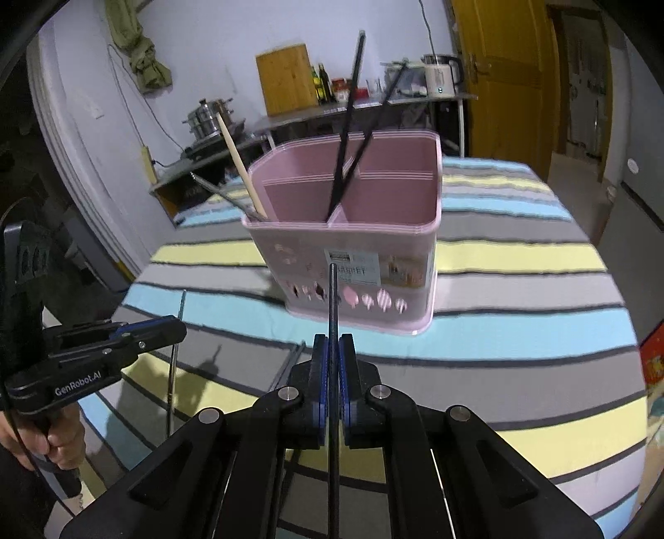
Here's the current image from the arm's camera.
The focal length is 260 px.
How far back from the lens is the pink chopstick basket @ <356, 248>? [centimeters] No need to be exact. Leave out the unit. 16
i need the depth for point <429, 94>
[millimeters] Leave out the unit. 954
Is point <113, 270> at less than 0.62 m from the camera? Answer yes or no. No
